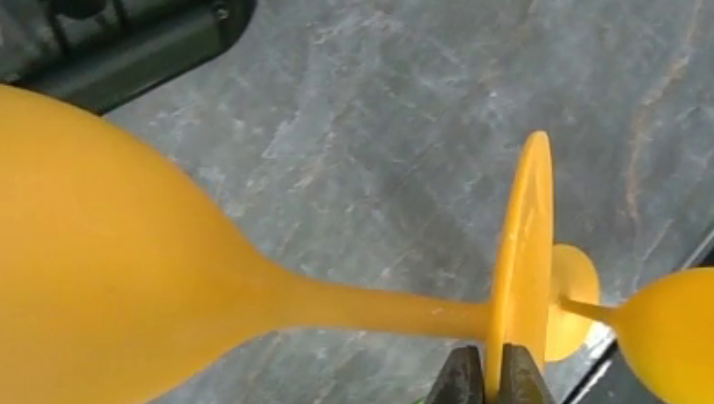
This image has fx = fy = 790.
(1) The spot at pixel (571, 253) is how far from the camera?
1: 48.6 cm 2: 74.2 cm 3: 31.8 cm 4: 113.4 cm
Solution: 1
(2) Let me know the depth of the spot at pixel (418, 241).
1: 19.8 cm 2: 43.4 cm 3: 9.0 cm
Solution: 2
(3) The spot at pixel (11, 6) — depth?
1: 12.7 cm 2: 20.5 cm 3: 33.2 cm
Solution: 3
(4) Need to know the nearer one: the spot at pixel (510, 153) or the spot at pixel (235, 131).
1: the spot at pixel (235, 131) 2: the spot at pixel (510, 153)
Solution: 1
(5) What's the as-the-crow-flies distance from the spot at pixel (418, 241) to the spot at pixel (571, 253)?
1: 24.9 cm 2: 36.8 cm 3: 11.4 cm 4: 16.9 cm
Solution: 3
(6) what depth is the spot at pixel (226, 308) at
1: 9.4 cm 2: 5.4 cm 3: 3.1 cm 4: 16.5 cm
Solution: 4
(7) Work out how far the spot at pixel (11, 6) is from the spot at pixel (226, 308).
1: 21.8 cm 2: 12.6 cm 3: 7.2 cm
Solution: 1
